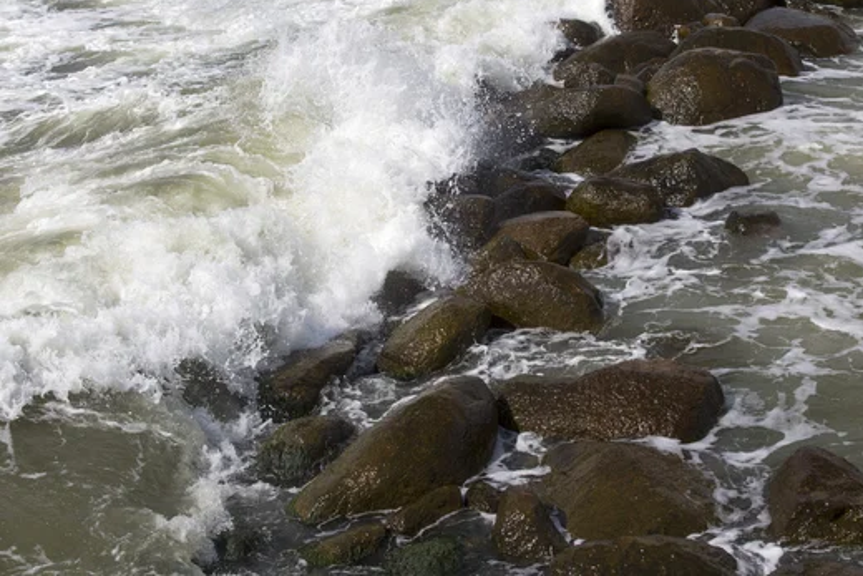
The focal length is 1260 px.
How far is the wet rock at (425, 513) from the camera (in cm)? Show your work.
Endpoints: (390, 530), (461, 489)
Actual size ≈ 37.8 cm
Size in pixels = √((461 − 390)² + (530 − 489)²) = 82 px
Depth = focal length × actual size / size in pixels = 1260 × 37.8 / 82 = 580.8 cm
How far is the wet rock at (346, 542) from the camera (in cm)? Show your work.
Endpoints: (306, 565), (389, 530)
Actual size ≈ 39.7 cm
Size in pixels = √((389 − 306)² + (565 − 530)²) = 90 px
Depth = focal length × actual size / size in pixels = 1260 × 39.7 / 90 = 555.8 cm
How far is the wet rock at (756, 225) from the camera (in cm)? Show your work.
Endpoints: (724, 223), (780, 224)
Actual size ≈ 37.9 cm
Size in pixels = √((780 − 724)² + (224 − 223)²) = 56 px
Depth = focal length × actual size / size in pixels = 1260 × 37.9 / 56 = 852.8 cm
